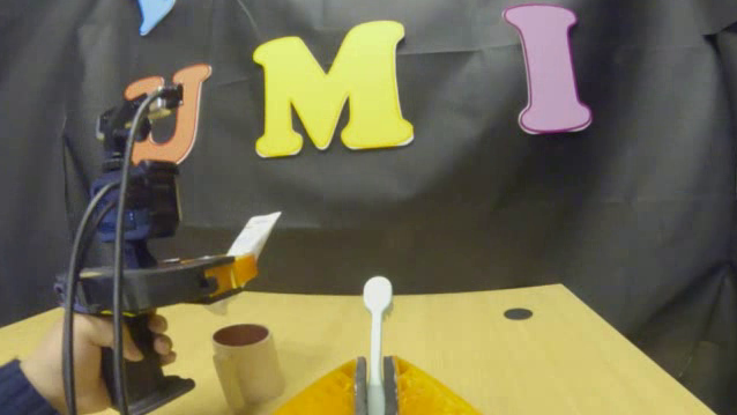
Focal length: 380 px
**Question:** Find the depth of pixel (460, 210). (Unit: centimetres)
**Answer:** I'd say 72.9 cm.

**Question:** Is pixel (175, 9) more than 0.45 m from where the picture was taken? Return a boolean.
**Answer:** True

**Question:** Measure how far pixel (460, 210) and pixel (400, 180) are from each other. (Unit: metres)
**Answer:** approx 0.140 m

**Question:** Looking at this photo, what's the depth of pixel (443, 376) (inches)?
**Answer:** Its depth is about 17.2 in.

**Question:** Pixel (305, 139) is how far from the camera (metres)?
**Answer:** Around 0.794 m.

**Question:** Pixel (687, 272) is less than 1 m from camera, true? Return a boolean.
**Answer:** True

